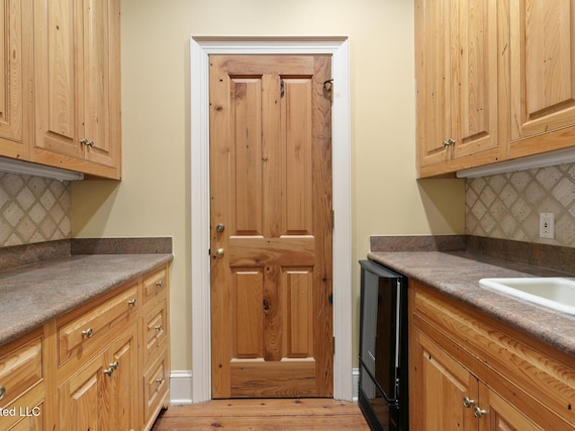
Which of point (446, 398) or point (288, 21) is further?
point (288, 21)

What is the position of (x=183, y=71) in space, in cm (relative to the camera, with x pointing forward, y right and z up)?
(200, -64, 89)

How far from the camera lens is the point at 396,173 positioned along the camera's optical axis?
2091mm

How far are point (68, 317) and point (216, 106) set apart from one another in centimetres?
144

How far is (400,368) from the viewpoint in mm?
1541

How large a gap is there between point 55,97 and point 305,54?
4.49 feet

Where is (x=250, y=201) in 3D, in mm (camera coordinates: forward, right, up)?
(2016, -231, 87)

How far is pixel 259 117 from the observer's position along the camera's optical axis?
201 centimetres

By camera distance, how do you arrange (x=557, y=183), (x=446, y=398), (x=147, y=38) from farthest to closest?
(x=147, y=38) > (x=557, y=183) > (x=446, y=398)

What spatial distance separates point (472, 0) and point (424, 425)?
6.02ft

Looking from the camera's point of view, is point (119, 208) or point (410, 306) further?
point (119, 208)

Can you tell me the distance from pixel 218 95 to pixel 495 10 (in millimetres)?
1405

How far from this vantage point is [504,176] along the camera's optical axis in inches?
70.0

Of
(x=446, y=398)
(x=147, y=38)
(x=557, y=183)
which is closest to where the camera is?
(x=446, y=398)

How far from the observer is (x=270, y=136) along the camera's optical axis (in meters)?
2.01

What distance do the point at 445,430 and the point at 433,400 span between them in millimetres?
105

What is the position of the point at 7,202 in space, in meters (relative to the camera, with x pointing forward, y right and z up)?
(1.45, -1.27, 0.06)

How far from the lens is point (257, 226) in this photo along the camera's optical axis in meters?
2.02

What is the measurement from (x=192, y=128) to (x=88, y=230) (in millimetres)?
888

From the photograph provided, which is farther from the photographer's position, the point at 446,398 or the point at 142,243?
the point at 142,243

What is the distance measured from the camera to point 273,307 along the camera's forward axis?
2.03 meters

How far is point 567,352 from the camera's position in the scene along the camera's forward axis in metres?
0.68

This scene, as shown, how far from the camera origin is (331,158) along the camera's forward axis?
6.66 feet
